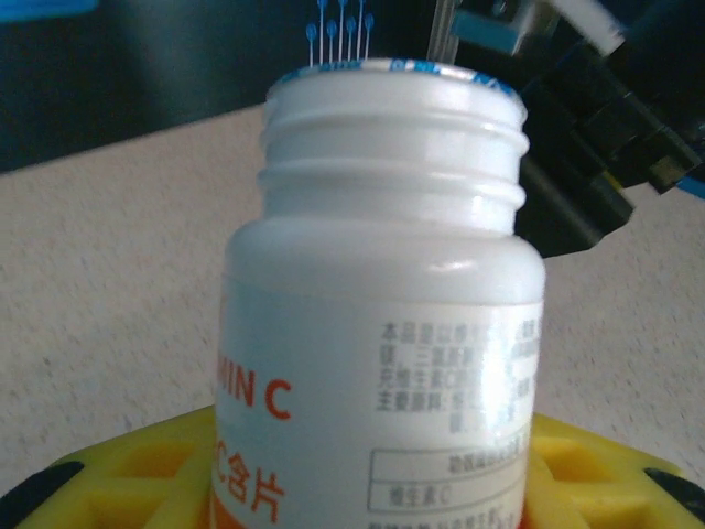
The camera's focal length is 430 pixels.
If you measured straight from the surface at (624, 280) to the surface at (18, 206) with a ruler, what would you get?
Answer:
Roughly 23.4 inches
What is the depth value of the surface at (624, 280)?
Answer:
Roughly 16.1 inches
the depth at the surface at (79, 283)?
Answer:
Roughly 14.0 inches
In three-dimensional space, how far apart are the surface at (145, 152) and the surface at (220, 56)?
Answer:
Roughly 6.1 inches
